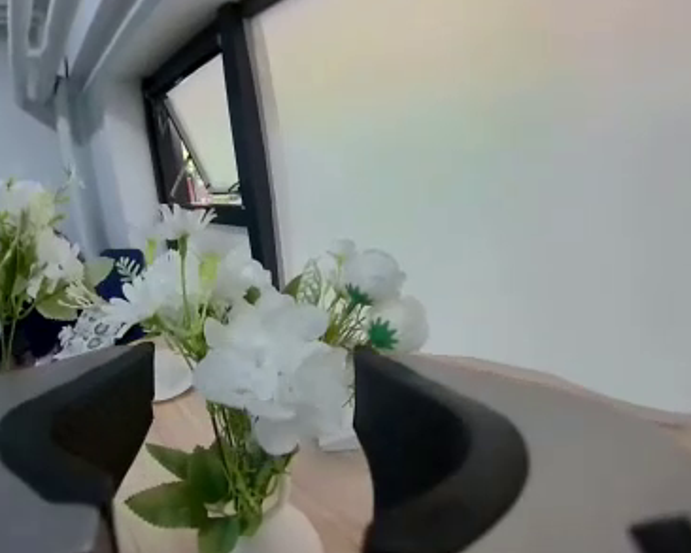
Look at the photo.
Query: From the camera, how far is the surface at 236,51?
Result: 78.6 centimetres.
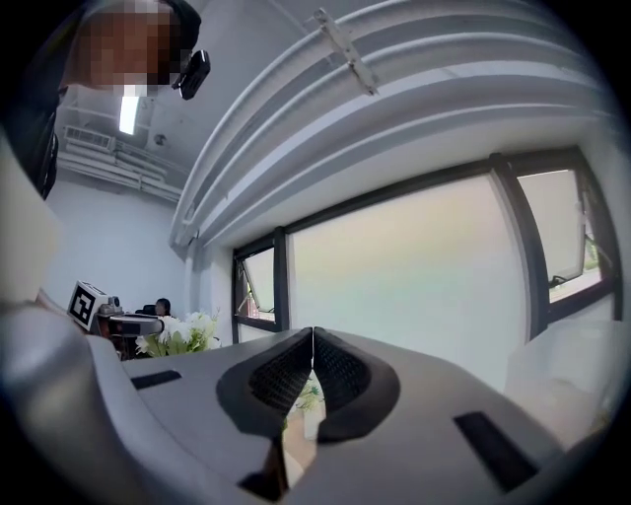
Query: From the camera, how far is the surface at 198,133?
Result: 115.8 centimetres.
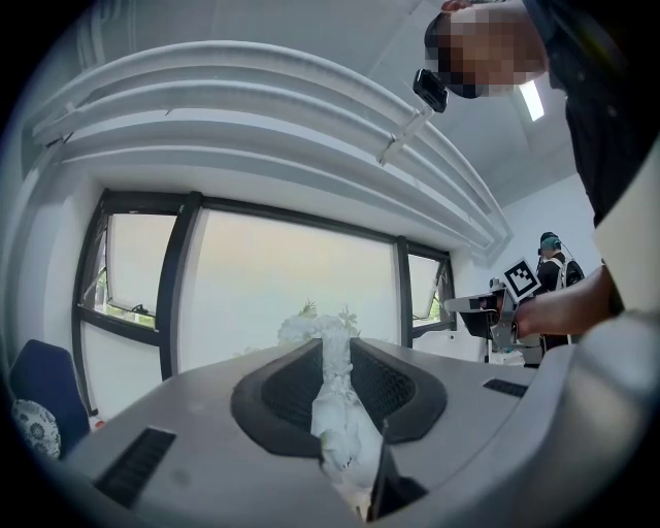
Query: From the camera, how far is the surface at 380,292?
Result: 120.4 centimetres.
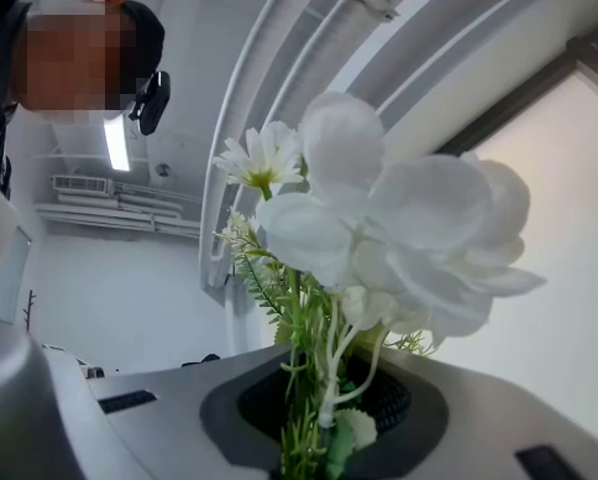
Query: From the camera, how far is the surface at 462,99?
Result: 39.8 centimetres.
